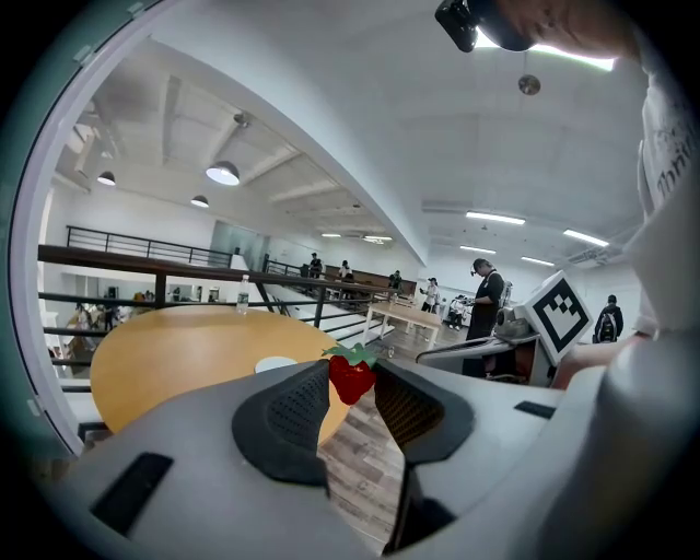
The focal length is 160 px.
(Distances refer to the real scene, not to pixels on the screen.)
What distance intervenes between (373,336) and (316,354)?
255.4cm

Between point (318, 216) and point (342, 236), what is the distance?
137.2 centimetres

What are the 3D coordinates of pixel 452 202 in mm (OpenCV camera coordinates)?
(2814, -2104, 3905)

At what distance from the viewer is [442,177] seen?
3.052m

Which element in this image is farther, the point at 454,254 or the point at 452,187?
the point at 454,254

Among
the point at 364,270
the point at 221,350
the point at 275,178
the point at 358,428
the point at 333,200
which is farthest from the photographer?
the point at 364,270

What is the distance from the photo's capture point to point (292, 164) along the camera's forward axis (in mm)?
3836

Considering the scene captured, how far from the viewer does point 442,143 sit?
217.1 cm

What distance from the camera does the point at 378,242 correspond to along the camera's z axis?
6.660 meters

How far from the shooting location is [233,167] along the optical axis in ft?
6.115

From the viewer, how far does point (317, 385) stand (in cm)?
8.1

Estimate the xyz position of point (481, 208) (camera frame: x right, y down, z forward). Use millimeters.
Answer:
(3662, -1970, 3679)

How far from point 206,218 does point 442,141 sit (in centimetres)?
675.8

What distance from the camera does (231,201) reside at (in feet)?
16.033

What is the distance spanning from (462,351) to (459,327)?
7.024 metres

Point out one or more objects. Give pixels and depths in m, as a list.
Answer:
- strawberry (351, 380): 0.095 m

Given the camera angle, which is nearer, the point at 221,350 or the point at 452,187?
the point at 221,350

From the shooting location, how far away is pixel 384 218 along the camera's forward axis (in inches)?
106.56
